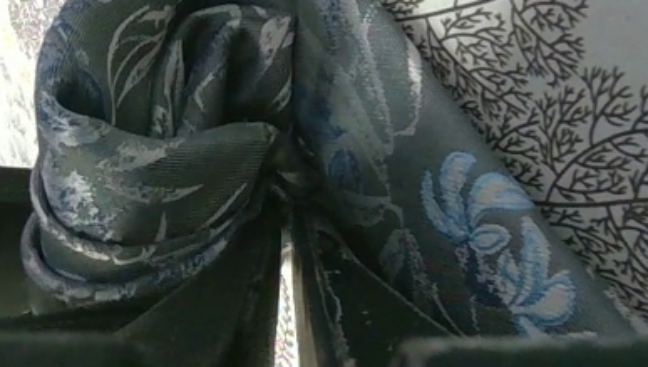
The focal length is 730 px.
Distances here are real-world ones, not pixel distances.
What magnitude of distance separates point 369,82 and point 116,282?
0.173 ft

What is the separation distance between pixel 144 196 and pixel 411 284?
0.044 m

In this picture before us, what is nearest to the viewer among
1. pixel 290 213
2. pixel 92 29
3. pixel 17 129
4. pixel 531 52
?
pixel 531 52

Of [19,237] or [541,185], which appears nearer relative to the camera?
[541,185]

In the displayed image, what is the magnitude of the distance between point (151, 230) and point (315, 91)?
38mm

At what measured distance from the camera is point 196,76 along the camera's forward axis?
0.413ft

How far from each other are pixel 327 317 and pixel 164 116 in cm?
5.2

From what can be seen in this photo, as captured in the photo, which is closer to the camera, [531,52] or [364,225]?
[531,52]

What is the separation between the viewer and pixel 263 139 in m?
0.127

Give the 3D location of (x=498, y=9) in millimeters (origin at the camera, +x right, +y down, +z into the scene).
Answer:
(23, -23, 96)

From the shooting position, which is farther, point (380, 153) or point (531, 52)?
point (380, 153)

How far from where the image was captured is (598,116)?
0.292ft

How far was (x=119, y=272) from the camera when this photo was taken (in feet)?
0.384

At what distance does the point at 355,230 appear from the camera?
5.01 inches

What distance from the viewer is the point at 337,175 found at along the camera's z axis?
0.130 meters

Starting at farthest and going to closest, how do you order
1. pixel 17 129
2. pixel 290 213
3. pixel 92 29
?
pixel 17 129
pixel 290 213
pixel 92 29

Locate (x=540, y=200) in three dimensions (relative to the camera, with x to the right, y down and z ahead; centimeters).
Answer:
(3.0, 0.2, 10.2)

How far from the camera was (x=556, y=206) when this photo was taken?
99 millimetres

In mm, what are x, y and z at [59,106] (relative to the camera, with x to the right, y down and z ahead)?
(-41, -12, 111)

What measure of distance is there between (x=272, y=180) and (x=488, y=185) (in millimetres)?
46

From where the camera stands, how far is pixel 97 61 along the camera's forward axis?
0.116 m

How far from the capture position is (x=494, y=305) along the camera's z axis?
10.5cm

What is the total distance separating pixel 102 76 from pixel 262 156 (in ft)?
0.100
